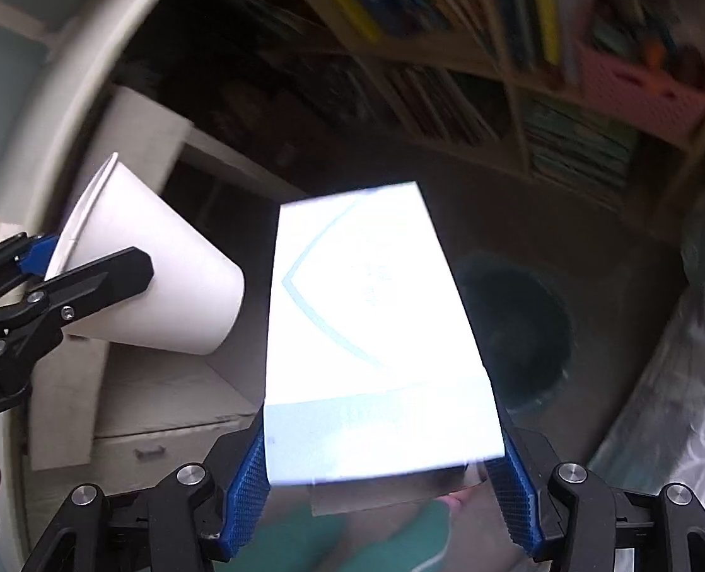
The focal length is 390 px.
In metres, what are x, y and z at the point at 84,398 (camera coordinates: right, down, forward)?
(-0.410, 0.163, 0.468)

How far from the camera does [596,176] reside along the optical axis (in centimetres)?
60.4

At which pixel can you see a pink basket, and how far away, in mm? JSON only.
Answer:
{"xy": [640, 81], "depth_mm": 295}

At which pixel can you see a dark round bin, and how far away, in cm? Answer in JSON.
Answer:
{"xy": [528, 334], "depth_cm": 67.3}

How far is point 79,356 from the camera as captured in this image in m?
0.44

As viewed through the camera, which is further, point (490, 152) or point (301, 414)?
point (490, 152)

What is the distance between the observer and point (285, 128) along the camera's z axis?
2.767 feet

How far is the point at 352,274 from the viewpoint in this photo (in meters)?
0.13

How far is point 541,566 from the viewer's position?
43.0 cm

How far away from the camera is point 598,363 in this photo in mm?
665

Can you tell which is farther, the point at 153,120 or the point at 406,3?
the point at 406,3

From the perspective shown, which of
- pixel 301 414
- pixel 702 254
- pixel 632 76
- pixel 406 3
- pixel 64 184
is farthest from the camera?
pixel 406 3

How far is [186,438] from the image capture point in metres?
0.78

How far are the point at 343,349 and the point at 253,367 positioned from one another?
3.277ft

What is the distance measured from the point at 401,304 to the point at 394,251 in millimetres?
25

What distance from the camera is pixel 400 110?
803 millimetres

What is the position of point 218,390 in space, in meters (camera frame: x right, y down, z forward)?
(-0.376, 0.285, 1.007)

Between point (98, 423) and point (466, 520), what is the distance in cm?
81.0

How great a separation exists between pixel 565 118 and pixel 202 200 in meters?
1.00
